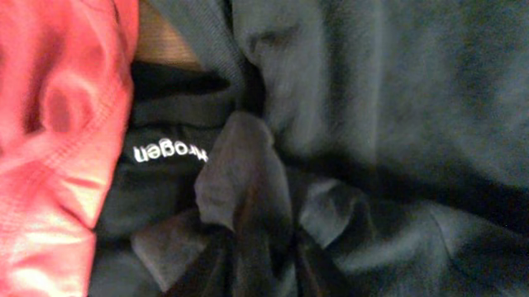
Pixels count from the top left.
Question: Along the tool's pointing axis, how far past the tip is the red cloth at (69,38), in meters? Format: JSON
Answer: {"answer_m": 0.064}

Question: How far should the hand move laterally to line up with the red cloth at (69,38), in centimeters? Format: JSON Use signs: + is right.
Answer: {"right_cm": -9.1}

